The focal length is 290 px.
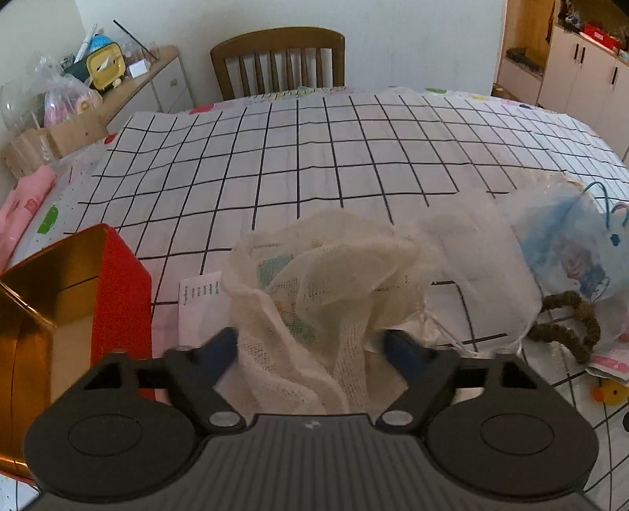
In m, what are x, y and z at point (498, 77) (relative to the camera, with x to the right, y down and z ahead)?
(1.887, -1.864, 2.086)

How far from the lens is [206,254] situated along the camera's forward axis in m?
0.233

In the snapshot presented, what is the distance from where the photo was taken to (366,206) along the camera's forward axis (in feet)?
0.816

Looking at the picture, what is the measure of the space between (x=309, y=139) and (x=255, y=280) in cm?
22.1

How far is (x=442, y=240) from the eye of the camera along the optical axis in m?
0.213

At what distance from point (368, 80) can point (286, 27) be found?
1.306ft

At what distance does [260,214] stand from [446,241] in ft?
0.515

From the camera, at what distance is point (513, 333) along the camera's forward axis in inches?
6.49

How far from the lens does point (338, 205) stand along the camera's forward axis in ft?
0.827

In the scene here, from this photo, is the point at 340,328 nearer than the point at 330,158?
Yes

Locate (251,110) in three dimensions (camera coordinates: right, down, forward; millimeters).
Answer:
(-88, -220, 381)

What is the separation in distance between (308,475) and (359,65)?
1.191 meters

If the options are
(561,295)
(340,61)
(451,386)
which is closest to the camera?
(451,386)

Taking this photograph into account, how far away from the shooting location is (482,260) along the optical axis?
0.598ft

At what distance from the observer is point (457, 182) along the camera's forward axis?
261 mm

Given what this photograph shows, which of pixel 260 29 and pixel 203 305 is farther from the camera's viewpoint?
pixel 260 29

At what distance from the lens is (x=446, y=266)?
201 millimetres

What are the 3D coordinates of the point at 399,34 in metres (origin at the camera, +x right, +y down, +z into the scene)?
(0.327, -0.847, 0.816)

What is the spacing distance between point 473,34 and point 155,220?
129.7cm

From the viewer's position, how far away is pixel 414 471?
4.3cm

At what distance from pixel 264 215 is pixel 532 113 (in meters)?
0.507

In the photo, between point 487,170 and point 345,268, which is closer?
point 345,268

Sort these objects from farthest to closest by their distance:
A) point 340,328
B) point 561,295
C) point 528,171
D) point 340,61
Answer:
point 340,61 > point 528,171 > point 561,295 > point 340,328
